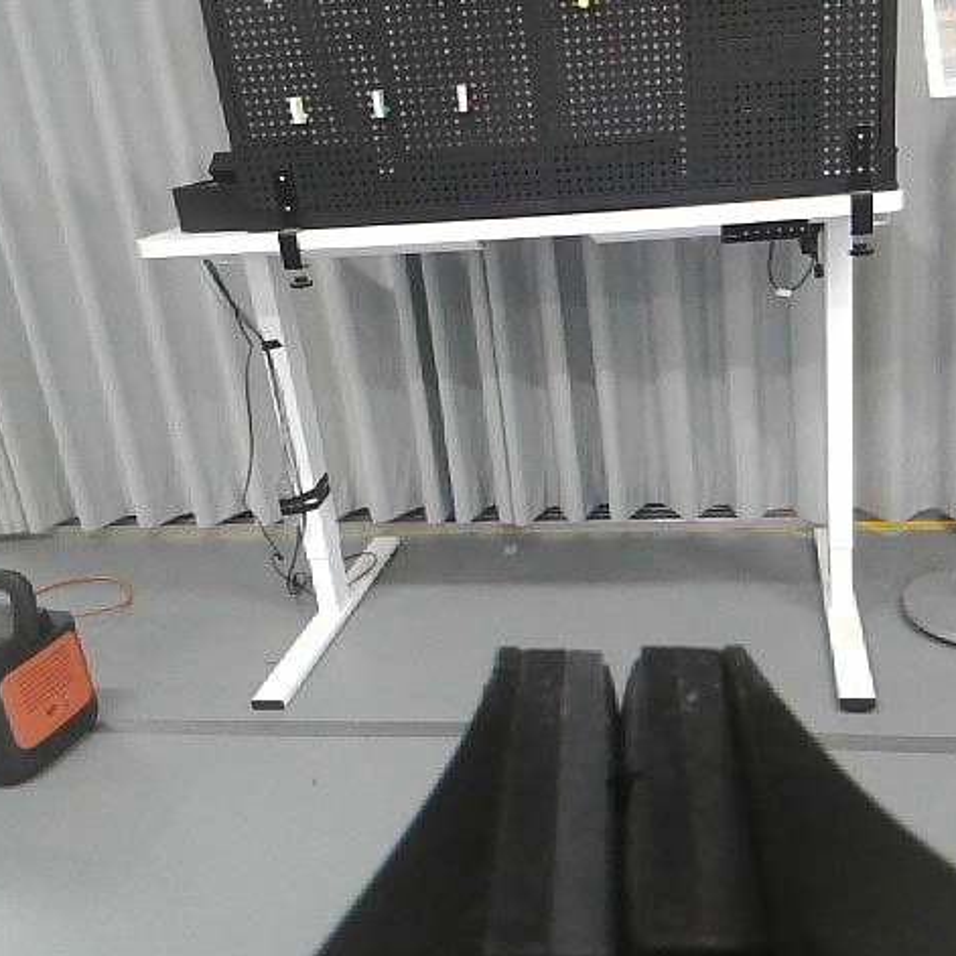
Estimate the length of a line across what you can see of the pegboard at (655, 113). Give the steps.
Physical span ≈ 97.1 cm
Endpoints: (226, 113), (892, 113)
Apparent span = 892 − 226 = 666 px
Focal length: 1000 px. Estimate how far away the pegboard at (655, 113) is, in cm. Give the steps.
Distance = focal length × physical span / apparent span = 1000 × 97.1 / 666 = 145.8 cm
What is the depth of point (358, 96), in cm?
148.6
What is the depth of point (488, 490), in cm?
250.5
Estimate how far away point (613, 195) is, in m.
1.497
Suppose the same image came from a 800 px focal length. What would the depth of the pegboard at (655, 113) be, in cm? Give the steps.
Distance = focal length × physical span / apparent span = 800 × 97.1 / 666 = 116.6 cm
